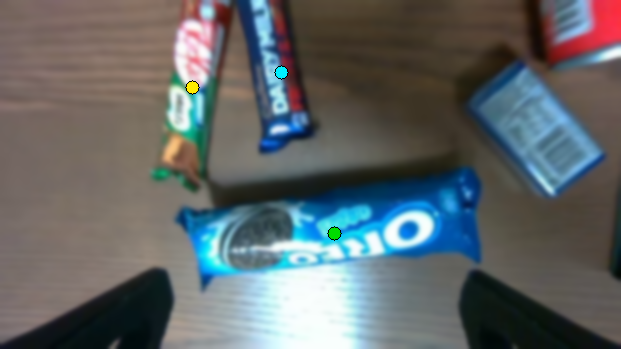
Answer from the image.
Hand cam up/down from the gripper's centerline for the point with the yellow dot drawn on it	up
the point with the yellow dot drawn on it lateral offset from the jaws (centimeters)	left: 7.7
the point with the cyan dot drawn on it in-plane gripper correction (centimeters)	left: 1.9, up: 4.3
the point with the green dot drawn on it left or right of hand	right
